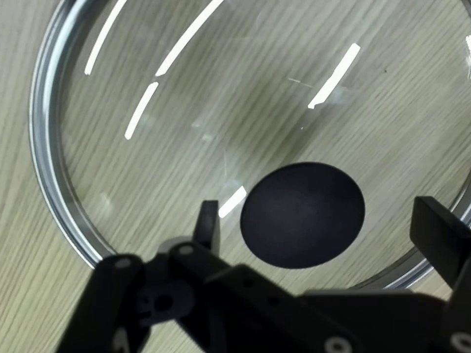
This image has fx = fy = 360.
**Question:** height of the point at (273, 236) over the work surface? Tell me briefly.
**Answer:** Its height is 75 millimeters.

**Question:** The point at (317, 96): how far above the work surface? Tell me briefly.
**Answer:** It's 0 millimeters up.

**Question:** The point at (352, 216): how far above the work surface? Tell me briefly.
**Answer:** Its height is 73 millimeters.

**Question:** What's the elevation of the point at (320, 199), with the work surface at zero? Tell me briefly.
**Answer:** Its height is 73 millimeters.

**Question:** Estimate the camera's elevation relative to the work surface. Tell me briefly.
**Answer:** It's 204 millimeters up.

